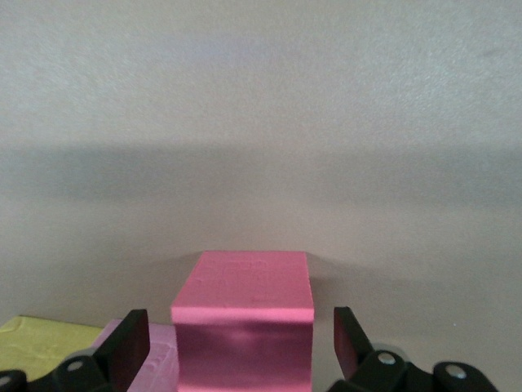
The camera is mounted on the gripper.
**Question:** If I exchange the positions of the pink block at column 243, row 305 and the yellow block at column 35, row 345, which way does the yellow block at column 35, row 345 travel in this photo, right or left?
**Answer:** right

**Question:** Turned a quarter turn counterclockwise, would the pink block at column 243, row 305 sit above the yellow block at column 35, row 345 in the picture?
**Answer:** yes

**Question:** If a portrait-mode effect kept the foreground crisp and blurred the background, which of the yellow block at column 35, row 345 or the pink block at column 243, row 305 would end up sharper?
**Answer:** the pink block

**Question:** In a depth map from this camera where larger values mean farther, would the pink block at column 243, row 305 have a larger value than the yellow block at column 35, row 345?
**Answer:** no

